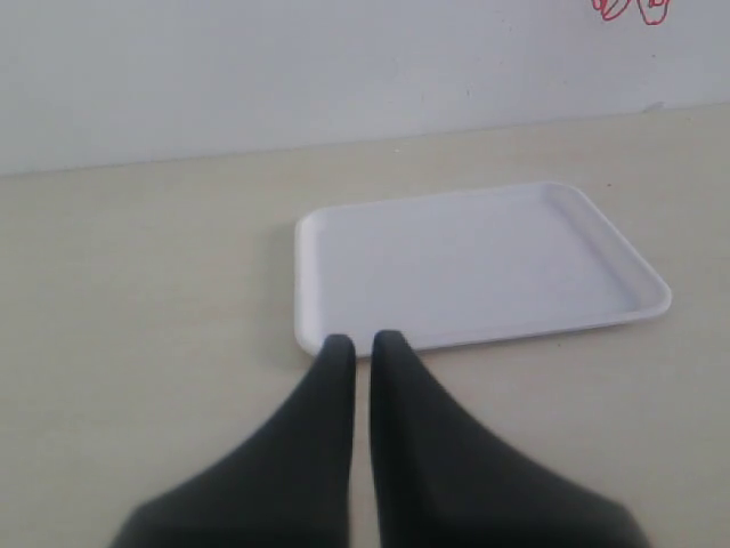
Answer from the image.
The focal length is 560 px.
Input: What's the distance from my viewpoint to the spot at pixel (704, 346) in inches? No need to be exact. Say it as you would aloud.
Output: Fourteen inches
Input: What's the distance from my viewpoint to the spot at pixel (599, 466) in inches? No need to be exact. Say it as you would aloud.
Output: Twelve inches
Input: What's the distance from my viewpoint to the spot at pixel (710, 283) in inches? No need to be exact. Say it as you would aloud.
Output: Sixteen inches
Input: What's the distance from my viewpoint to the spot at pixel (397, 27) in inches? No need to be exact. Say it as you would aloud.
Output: Twenty-three inches
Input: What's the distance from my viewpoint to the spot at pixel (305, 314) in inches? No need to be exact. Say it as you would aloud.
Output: Sixteen inches
